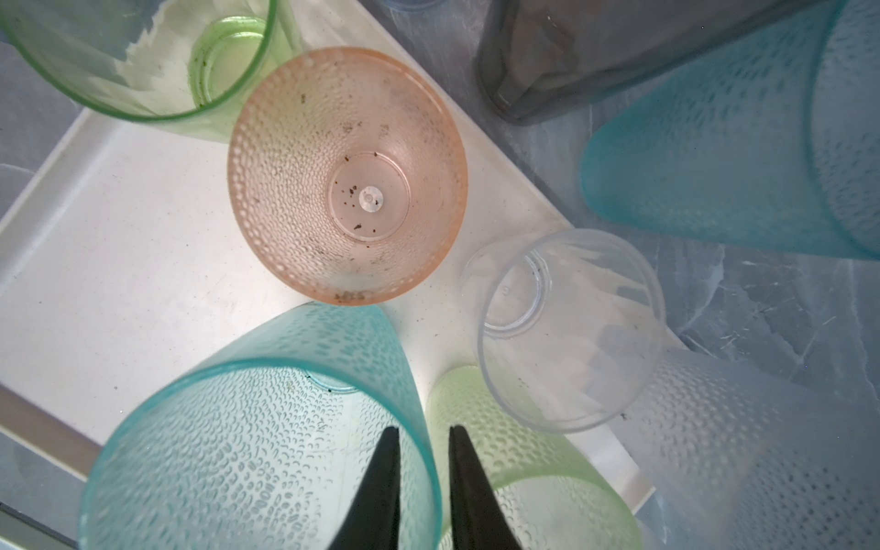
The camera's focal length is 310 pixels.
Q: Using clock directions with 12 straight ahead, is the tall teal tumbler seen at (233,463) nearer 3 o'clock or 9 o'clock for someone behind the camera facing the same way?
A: 9 o'clock.
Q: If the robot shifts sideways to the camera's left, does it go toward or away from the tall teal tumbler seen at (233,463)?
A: Toward.
